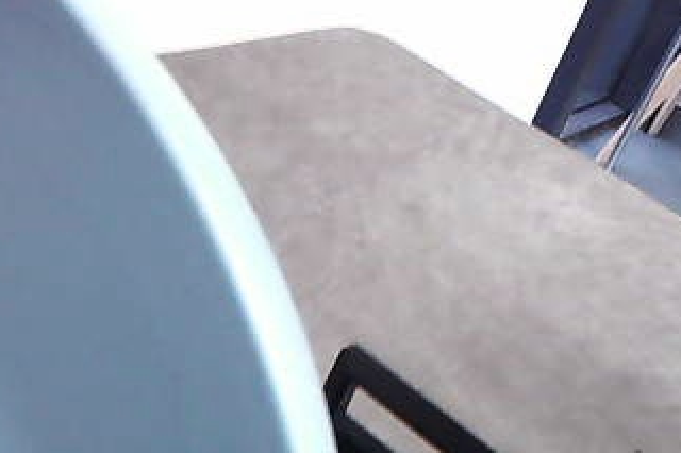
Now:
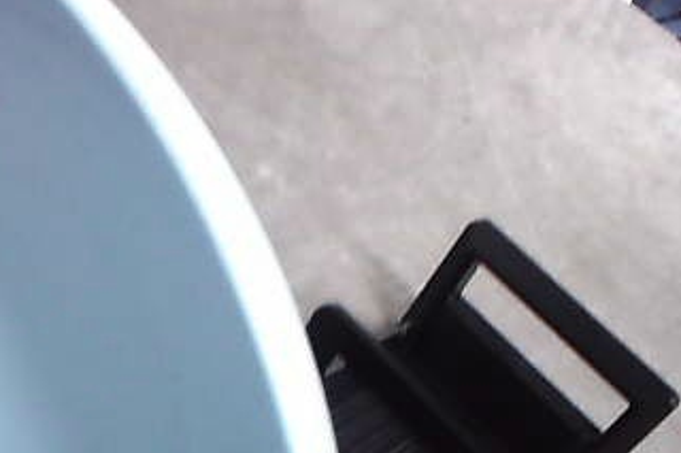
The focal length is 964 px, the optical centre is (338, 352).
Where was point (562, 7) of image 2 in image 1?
[451, 128]
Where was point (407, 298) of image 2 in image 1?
hidden
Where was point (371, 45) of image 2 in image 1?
[269, 189]
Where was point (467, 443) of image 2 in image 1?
out of view
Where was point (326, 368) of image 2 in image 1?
out of view
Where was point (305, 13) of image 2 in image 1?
hidden
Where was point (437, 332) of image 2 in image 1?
hidden
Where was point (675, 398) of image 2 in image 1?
out of view
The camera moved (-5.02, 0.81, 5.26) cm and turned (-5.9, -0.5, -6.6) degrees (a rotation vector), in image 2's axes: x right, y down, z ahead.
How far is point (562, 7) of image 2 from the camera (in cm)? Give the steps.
Match in image 1: (451, 128)
Lens distortion: small
With the camera's turn undone = (451, 128) rotated by (5.9, 0.5, 6.6) degrees = (495, 36)
Parallax in x = 495 - 562 = -67 px
Pixels from centre = 495 - 338 = 157 px
Depth = (focal length * move right - pixels from centre * move ahead) / parallax = (964 * (-5.02) - 157 * 5.26) / (-67) = (-4839.28 - 825.82) / (-67) = -5665.1 / (-67) = 84.6 cm
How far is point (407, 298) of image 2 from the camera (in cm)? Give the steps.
Match in image 1: hidden, so can't triangulate
Estimated depth ~ 50.6 cm
